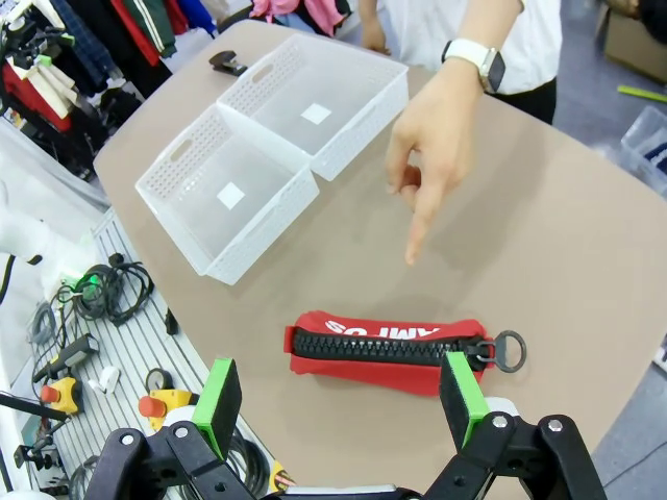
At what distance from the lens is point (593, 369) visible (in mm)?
343

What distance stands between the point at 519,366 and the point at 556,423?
0.284 metres

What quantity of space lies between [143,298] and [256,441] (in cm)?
42.0

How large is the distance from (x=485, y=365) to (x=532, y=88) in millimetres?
557

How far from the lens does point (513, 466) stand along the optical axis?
0.283 ft

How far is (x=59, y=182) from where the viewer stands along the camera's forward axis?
5.764 feet

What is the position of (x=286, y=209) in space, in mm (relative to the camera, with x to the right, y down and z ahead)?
(-67, -67, 528)

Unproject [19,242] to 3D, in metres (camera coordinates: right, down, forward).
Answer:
(-0.753, -0.036, 0.684)

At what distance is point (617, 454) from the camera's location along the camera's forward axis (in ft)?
2.950

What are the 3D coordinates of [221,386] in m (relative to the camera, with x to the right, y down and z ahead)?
(-0.037, 0.043, 0.117)

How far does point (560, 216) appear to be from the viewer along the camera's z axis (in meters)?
0.428

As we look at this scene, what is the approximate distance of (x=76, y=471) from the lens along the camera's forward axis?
2.115 feet

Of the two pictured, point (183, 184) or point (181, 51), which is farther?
point (181, 51)

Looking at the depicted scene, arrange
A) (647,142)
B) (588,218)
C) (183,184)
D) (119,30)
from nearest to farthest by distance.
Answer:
1. (588,218)
2. (183,184)
3. (647,142)
4. (119,30)

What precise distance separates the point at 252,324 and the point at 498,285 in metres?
0.325

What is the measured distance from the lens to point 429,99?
0.335 meters

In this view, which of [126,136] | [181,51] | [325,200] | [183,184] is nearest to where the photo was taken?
[325,200]

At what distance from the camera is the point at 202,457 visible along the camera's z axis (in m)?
0.081

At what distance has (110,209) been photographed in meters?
0.991

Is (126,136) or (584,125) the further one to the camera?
(584,125)

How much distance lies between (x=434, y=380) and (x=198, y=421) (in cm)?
32.7

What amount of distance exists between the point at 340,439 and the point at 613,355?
1.098 feet

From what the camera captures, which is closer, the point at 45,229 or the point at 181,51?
the point at 45,229
